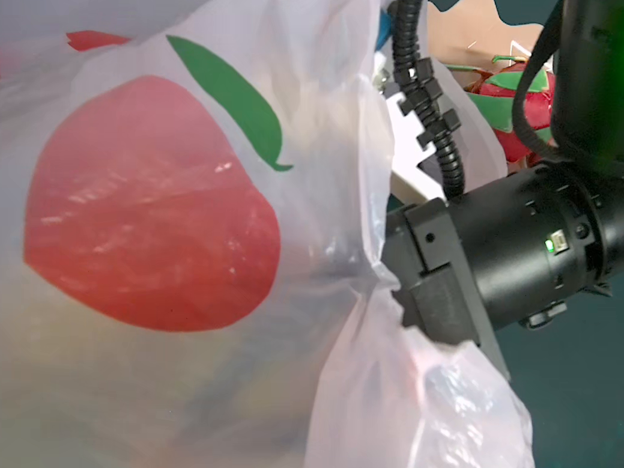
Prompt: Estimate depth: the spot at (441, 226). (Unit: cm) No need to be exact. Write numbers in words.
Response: thirteen centimetres

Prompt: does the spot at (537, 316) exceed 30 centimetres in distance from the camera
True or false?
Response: false

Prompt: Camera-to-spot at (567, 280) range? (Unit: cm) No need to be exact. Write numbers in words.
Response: thirteen centimetres

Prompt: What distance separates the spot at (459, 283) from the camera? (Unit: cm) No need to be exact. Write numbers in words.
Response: twelve centimetres

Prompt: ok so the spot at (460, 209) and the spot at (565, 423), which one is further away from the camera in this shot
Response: the spot at (565, 423)

